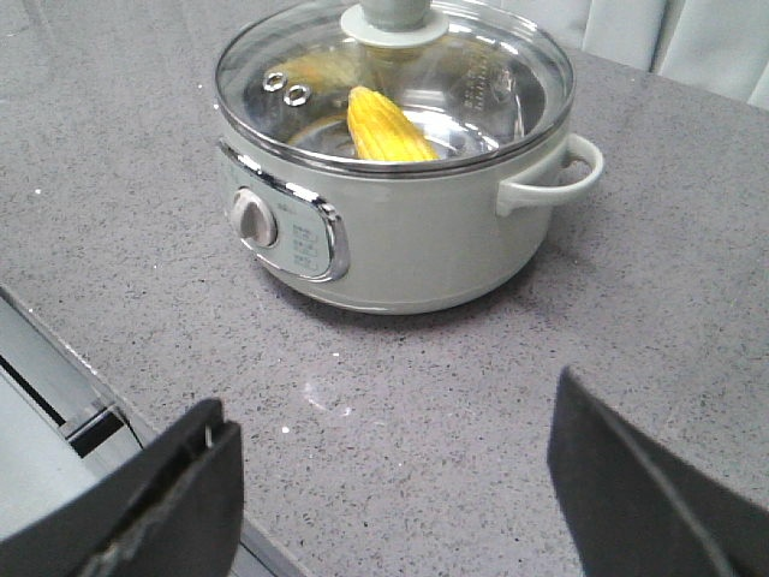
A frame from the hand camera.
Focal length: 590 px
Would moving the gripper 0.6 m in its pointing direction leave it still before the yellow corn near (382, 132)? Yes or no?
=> No.
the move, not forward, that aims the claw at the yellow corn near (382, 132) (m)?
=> That's 0.004 m left and 0.016 m up.
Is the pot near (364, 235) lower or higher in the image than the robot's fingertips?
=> The pot near (364, 235) is higher in the image.
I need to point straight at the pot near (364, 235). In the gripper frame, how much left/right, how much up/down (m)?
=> It's 0.014 m left and 0.029 m down in the gripper's frame.
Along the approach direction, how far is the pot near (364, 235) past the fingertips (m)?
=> 0.234 m more.
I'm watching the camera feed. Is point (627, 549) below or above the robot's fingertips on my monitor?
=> In the 2D image, point (627, 549) is below the robot's fingertips.
